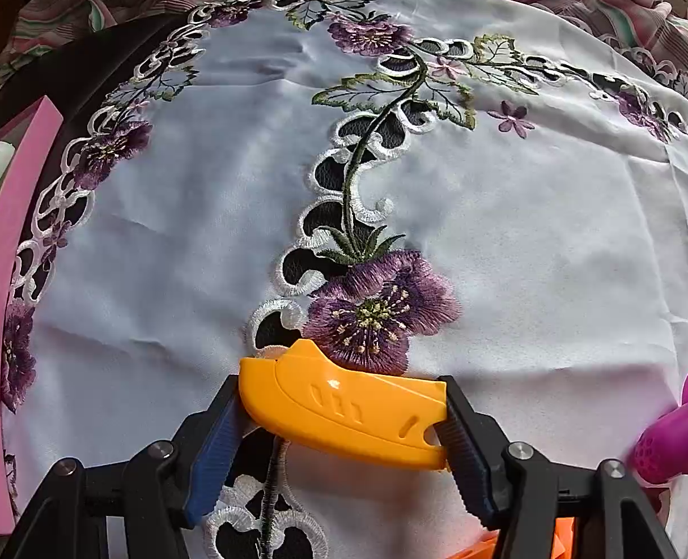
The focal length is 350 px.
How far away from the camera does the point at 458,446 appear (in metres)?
0.08

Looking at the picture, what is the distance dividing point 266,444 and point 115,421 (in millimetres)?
67

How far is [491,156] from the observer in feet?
0.54

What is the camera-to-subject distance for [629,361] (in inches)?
4.67

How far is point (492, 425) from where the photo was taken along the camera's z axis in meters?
0.09

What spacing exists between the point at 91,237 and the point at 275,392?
0.14m

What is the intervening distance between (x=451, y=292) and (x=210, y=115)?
0.17 m

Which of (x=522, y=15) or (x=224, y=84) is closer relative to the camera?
(x=224, y=84)

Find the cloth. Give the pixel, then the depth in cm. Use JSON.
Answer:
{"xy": [546, 232], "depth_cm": 14.7}

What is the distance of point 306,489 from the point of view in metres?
0.11

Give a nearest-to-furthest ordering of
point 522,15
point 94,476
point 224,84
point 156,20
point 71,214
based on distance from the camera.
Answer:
point 94,476 → point 71,214 → point 224,84 → point 522,15 → point 156,20

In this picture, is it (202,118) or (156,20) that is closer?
(202,118)

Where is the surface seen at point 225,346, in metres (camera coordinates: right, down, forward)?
(-0.045, 0.026, 0.127)

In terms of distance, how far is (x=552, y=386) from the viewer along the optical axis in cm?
11.8

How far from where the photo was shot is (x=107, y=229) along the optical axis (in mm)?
150

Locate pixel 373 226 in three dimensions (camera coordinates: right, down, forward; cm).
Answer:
(1.3, -2.3, 14.8)

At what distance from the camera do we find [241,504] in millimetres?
101

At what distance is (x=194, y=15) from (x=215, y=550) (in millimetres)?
410
